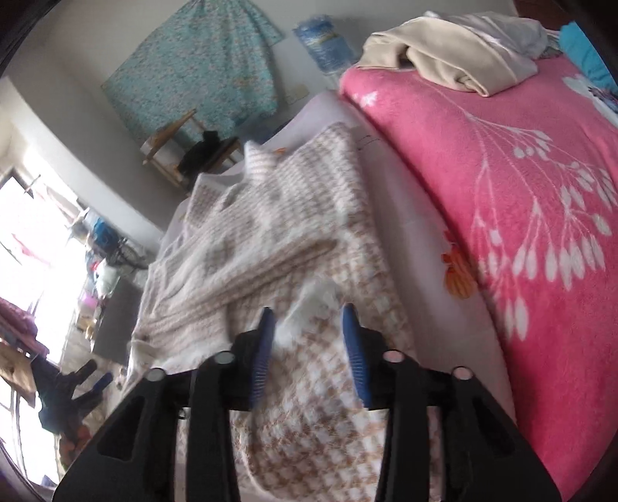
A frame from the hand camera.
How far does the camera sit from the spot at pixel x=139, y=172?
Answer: 1.36 m
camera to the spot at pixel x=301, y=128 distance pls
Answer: 0.43 m
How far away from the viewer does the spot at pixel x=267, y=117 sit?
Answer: 1.50 m
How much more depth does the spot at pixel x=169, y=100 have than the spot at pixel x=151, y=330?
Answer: 0.93 m
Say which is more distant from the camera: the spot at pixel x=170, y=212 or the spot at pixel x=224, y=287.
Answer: The spot at pixel x=170, y=212
